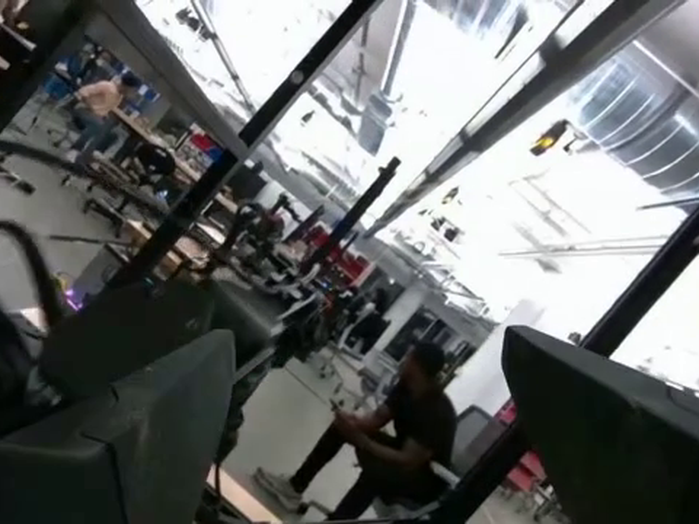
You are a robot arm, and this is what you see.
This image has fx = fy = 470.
Is pixel x=591, y=283 nearer than 1000 centimetres to the camera or not? True or false? Answer: true
Find the distance between pixel x=358, y=108 and the camera. Answer: roughly 451 centimetres
checking depth order, pixel x=594, y=89 or pixel x=565, y=137 nearer the camera? Answer: pixel x=594, y=89
Give me the range from the camera to pixel x=638, y=303. Answer: roughly 73 centimetres
depth of pixel x=182, y=150 Answer: roughly 453 centimetres
